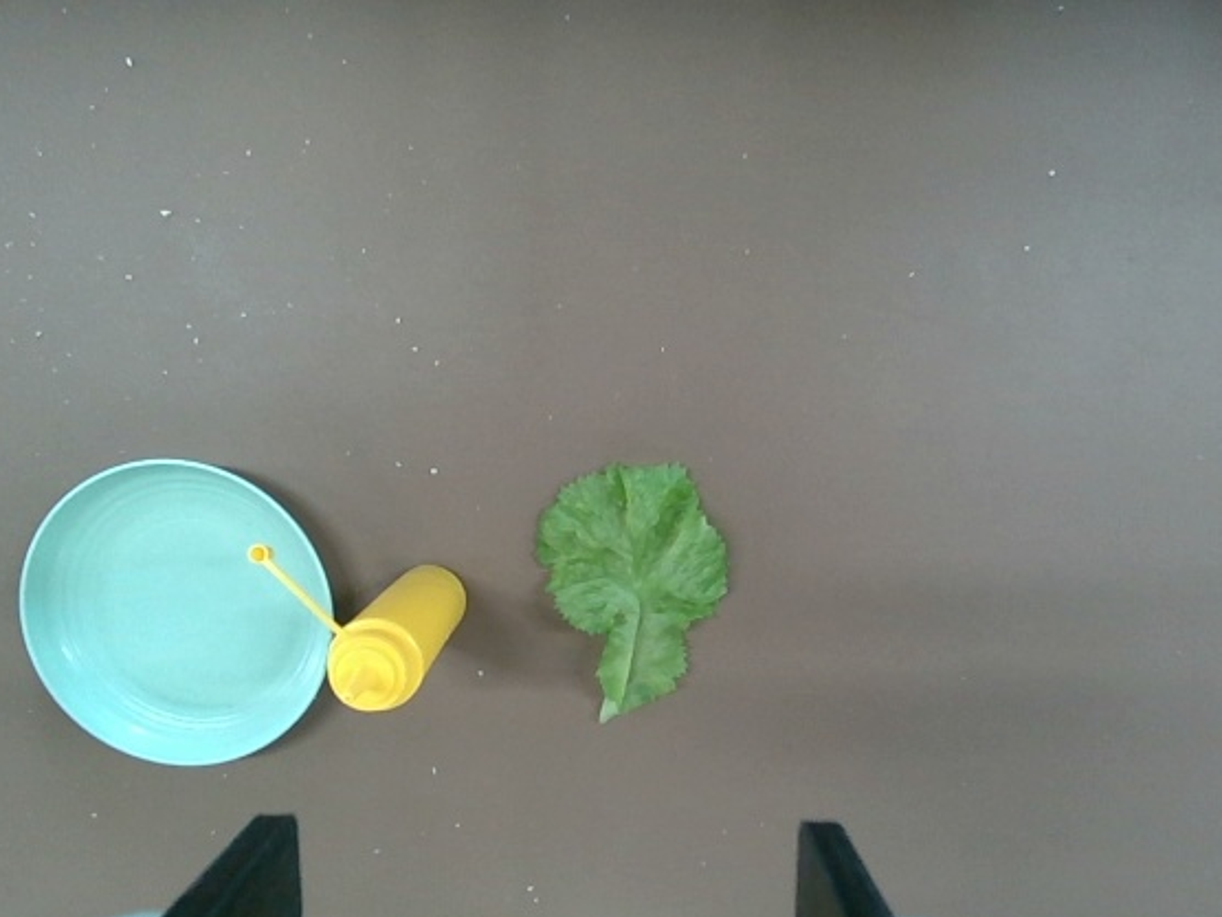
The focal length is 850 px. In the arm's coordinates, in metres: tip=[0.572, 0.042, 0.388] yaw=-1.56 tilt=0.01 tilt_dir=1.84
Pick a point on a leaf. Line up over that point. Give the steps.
Leaf: at (634, 555)
Spot straight below the gripper: (596, 554)
Error right in the image ~ 0.024 m
Error up in the image ~ 0.000 m
Image right, in the arm's axes = (cos(yaw), sin(yaw)) = (cos(-1.56), sin(-1.56)) = (0.011, -1.000)
Image up, in the arm's axes = (-sin(yaw), cos(yaw)) = (1.000, 0.011)
Move = error right * image right + error up * image up = 0.024 * (0.011, -1.000) + 0.000 * (1.000, 0.011) = (0.000, -0.024) m
Goal = tip + move = (0.572, 0.042) + (0.000, -0.024) = (0.572, 0.018) m
Distance to move = sqrt(0.000**2 + (-0.024)**2) = 0.024 m
Lined up to begin with (within 0.02 m)? 0.024 >= 0.02, so no
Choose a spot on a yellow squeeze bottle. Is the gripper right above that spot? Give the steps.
Yellow squeeze bottle: at (390, 647)
Spot straight below the gripper: (596, 554)
Error right in the image ~ -0.096 m
Error up in the image ~ -0.023 m
Image right, in the arm's axes = (cos(yaw), sin(yaw)) = (cos(-1.56), sin(-1.56)) = (0.011, -1.000)
Image up, in the arm's axes = (-sin(yaw), cos(yaw)) = (1.000, 0.011)
Move = error right * image right + error up * image up = -0.096 * (0.011, -1.000) + (-0.023) * (1.000, 0.011) = (-0.024, 0.096) m
Goal = tip + move = (0.572, 0.042) + (-0.024, 0.096) = (0.548, 0.138) m
Distance to move = sqrt((-0.024)**2 + 0.096**2) = 0.099 m
Lined up (within 0.02 m)? 0.099 >= 0.02, so no
